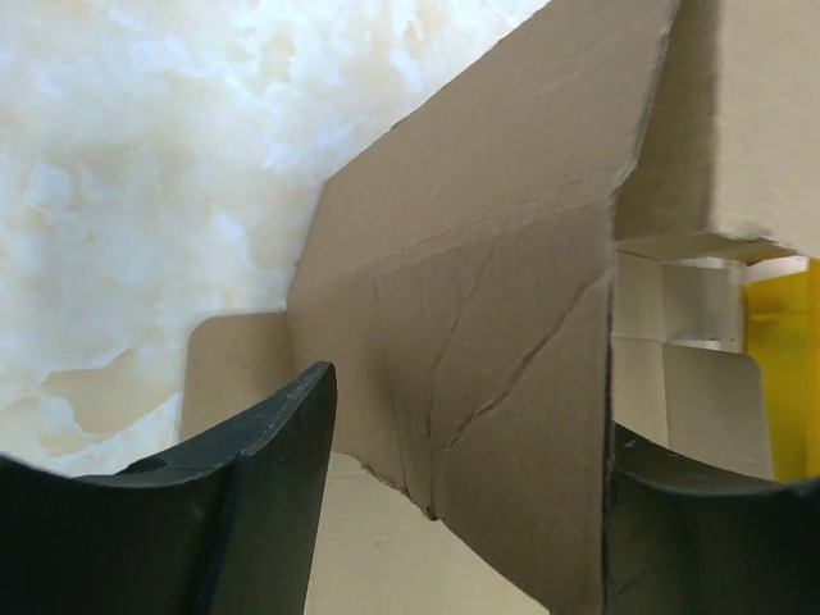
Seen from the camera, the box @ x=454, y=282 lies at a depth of 11 cm.
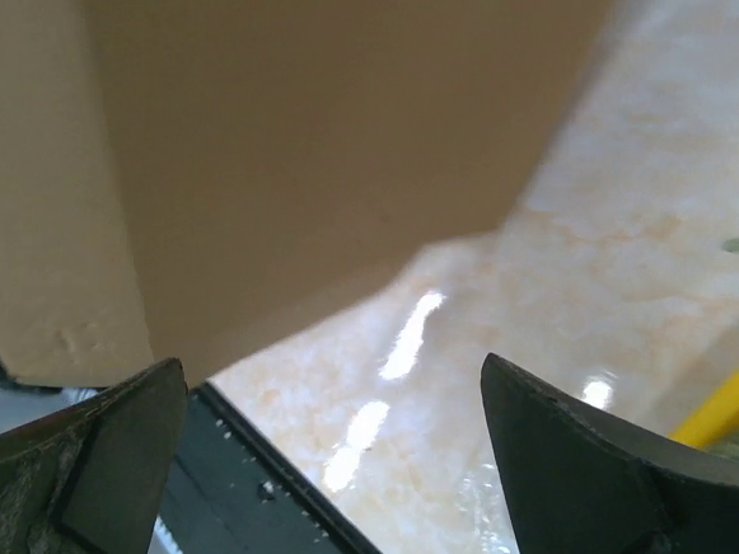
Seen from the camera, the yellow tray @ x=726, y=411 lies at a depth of 17 cm.
